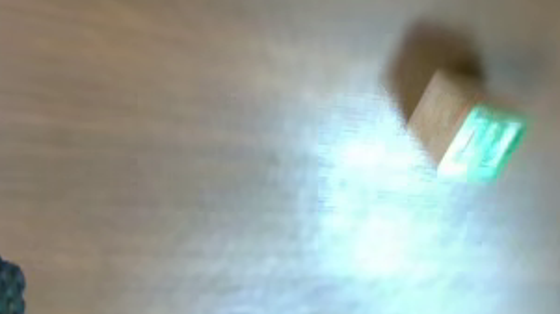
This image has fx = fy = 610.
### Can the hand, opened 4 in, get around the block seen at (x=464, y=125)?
yes

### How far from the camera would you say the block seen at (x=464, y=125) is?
25.3 cm

